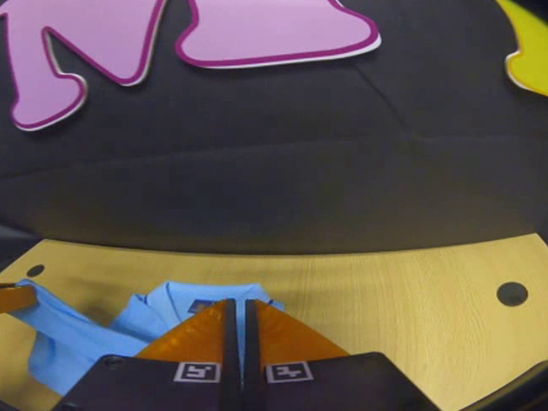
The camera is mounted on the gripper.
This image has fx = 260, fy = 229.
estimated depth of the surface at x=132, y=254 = 438 millimetres
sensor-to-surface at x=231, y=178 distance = 261 millimetres
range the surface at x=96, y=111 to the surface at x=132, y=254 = 350 millimetres
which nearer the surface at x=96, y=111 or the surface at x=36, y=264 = The surface at x=96, y=111
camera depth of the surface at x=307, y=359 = 77 millimetres
